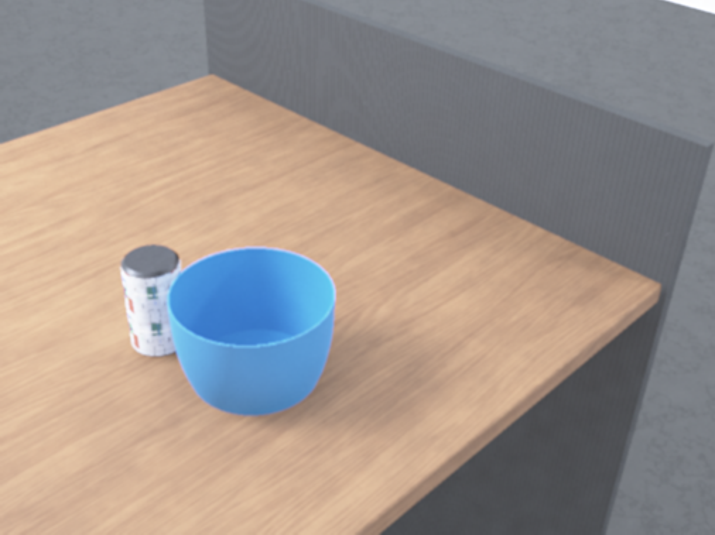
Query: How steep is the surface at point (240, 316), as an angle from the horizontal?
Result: 74°
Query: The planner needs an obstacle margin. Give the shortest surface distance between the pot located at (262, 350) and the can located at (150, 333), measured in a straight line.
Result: 0.006 m
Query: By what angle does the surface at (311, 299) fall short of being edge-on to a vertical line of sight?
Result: 6°
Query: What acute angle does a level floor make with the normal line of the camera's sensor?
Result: 35°
